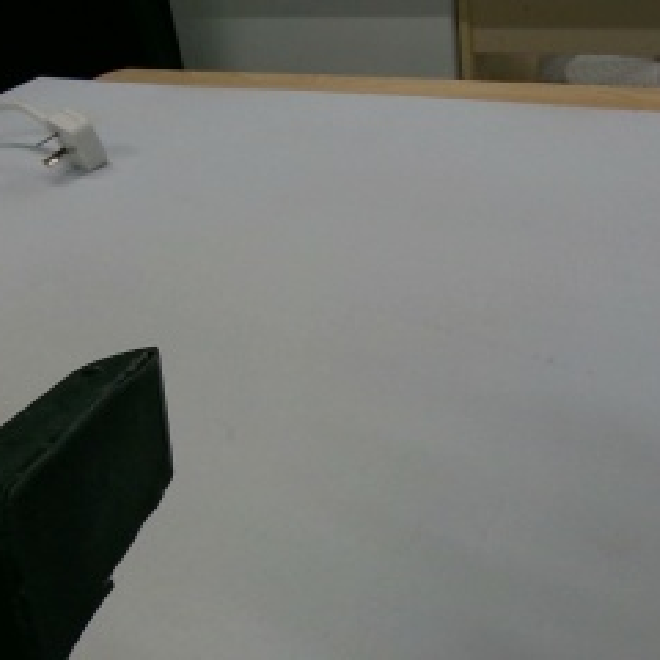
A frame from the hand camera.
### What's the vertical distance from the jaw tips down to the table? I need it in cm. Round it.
The drop is 8 centimetres.

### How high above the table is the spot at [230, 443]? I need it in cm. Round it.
It's 0 centimetres up.

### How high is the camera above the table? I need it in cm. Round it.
The camera is at 15 centimetres.

